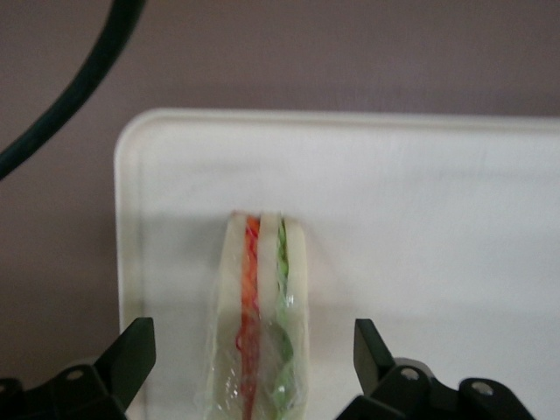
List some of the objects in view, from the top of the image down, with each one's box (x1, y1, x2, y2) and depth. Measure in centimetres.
white tray: [116, 109, 560, 420]; 21.7 cm
wrapped sandwich: [205, 214, 309, 420]; 18.7 cm

